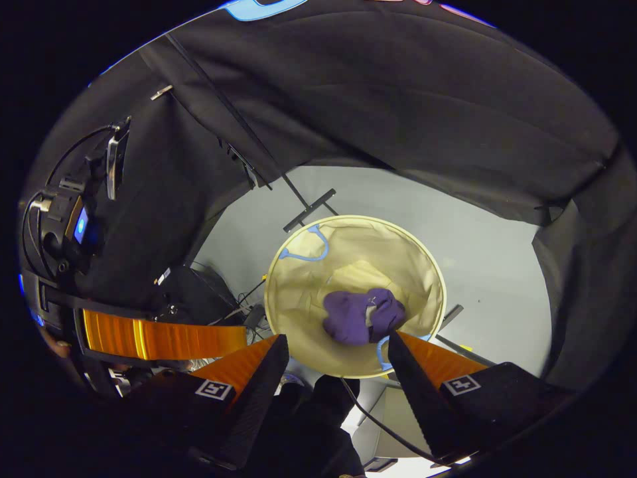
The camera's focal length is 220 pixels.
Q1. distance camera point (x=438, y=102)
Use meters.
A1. 0.493

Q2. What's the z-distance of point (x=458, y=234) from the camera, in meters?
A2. 0.744

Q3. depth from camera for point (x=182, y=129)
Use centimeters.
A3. 77.1

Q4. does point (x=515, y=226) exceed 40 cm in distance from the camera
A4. Yes.

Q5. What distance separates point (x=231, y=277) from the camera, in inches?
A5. 46.2

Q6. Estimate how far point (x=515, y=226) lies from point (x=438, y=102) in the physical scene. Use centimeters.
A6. 66.1

